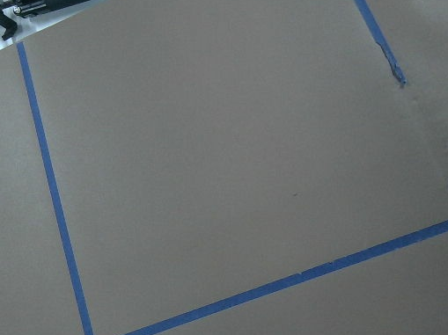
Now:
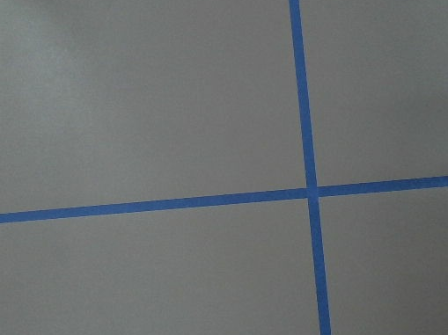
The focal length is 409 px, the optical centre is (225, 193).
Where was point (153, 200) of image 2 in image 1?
out of view
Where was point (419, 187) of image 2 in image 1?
[181, 323]
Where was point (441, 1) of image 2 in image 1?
[166, 154]
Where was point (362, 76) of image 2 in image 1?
[117, 234]
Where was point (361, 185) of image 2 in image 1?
[133, 332]
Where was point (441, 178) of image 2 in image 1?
[197, 310]
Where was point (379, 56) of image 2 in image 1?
[128, 213]
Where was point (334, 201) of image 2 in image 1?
out of view
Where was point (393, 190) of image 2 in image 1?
[160, 330]
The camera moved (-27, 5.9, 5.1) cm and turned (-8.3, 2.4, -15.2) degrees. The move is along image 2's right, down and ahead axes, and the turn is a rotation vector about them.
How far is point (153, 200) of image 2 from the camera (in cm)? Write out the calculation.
Same point in image 1: out of view, so can't triangulate
Depth ≈ 41.5 cm
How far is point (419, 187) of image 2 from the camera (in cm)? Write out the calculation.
Same point in image 1: (181, 323)
Lens distortion: small
Without the rotation = (181, 323) rotated by (8.3, -2.4, 15.2) degrees = (141, 244)
Disparity in x = 141 - 419 = -278 px
Pixels from centre = 141 - 225 = -84 px
Depth = (focal length · move right - pixels from centre · move ahead) / disparity = (409 · (-27) - (-84) · 5.1) / (-278) = (-11043 - (-428.4)) / (-278) = -10614.6 / (-278) = 38.2 cm
